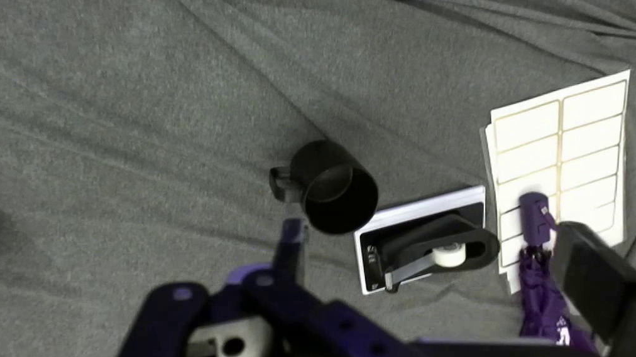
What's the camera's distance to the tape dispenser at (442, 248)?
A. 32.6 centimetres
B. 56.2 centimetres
B
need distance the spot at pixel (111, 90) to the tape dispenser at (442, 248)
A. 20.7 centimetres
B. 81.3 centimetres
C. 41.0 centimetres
C
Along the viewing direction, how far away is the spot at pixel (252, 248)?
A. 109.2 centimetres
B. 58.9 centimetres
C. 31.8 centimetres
B
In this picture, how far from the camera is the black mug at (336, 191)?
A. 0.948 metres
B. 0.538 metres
B
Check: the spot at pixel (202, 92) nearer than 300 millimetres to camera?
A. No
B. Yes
A
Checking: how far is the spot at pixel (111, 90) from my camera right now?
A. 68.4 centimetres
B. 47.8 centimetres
B
